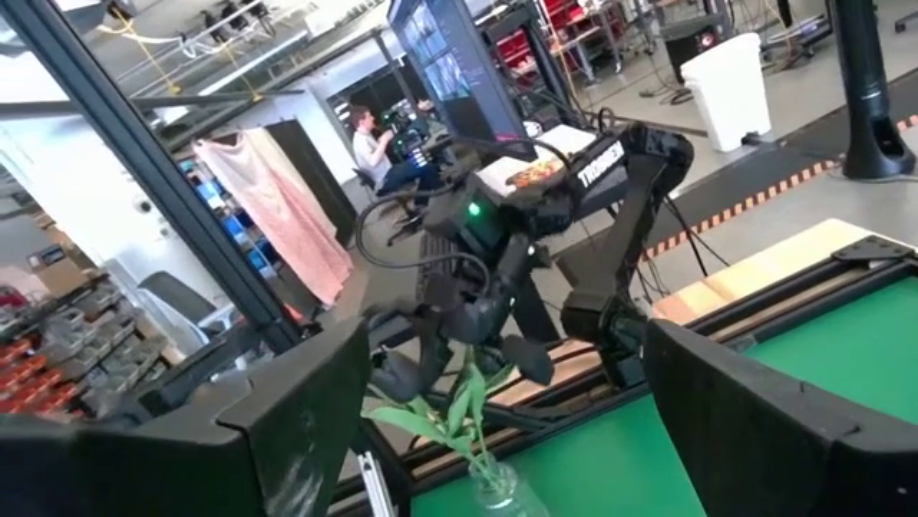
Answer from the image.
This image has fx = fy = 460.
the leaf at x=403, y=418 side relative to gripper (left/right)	left
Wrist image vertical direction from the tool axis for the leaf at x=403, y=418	down
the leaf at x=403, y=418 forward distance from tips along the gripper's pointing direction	0.251 metres
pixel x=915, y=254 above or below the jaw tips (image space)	above
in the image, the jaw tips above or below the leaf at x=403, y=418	above
